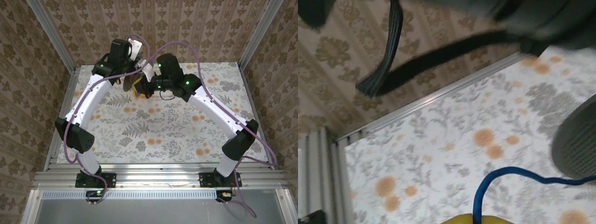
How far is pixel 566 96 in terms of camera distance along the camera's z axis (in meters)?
0.541

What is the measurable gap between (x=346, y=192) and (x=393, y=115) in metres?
0.215

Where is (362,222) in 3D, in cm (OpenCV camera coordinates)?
(-14.7, 19.2, 51.3)

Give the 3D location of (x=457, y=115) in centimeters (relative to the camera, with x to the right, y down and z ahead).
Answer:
(2.4, 0.8, 59.8)

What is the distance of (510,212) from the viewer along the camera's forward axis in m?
0.437

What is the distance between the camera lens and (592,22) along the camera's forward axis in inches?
2.56

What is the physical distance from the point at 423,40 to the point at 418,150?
0.241 meters

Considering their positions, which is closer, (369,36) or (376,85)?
(376,85)

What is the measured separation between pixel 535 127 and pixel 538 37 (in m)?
0.466

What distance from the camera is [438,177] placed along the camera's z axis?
51.8cm

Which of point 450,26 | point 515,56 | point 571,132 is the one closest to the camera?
point 571,132

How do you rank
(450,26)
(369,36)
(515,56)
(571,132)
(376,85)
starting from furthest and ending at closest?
1. (515,56)
2. (450,26)
3. (369,36)
4. (571,132)
5. (376,85)

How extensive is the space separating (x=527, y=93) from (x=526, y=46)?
510 millimetres

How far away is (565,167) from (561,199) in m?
0.270

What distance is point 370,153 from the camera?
1.996ft

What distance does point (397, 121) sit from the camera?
64.4 cm

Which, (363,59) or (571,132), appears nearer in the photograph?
(571,132)

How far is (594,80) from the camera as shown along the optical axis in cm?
54.5

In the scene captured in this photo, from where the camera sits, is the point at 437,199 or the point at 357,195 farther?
the point at 357,195

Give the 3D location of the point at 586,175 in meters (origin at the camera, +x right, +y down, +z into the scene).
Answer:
(0.096, 0.043, 0.190)

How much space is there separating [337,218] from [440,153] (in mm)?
219

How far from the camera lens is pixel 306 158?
2.165 ft

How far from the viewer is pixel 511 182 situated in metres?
0.468
